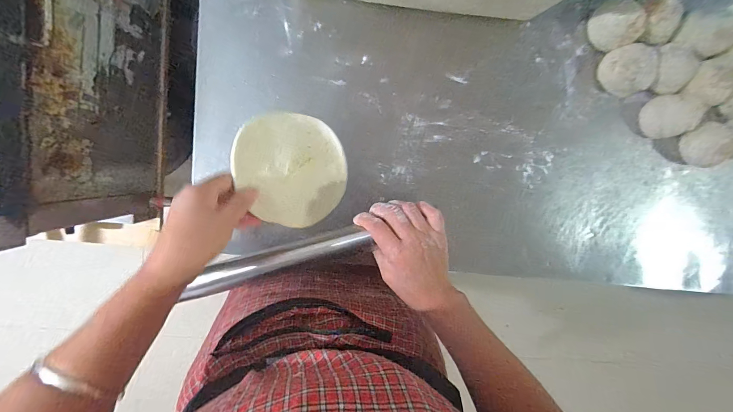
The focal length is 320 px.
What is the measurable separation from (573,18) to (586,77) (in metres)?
0.082

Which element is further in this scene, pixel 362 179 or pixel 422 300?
pixel 362 179

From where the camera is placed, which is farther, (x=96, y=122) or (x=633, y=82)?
(x=96, y=122)

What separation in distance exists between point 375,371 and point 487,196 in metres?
0.332

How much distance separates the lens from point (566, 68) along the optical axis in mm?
445

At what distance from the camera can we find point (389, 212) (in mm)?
350

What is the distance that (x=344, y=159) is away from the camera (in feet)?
1.388

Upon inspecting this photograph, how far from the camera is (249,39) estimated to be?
1.311 feet

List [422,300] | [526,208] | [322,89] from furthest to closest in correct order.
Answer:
[526,208] > [322,89] > [422,300]

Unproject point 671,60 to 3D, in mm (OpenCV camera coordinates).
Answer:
(396, -189, 410)

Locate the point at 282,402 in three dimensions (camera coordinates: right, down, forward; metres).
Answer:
(-0.046, 0.108, 0.174)

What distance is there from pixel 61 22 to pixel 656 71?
793 millimetres

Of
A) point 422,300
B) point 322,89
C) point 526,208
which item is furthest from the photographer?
point 526,208

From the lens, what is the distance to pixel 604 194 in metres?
0.468

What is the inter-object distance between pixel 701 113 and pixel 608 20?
183 mm

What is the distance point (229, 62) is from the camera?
0.400 metres

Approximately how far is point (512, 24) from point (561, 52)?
81mm

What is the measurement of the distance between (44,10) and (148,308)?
40.0cm

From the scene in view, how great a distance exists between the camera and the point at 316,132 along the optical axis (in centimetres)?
39.7

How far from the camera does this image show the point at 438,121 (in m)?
0.438

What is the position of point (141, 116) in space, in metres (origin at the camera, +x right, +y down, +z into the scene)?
(-0.430, -0.170, 0.603)

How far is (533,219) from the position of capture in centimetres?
46.8
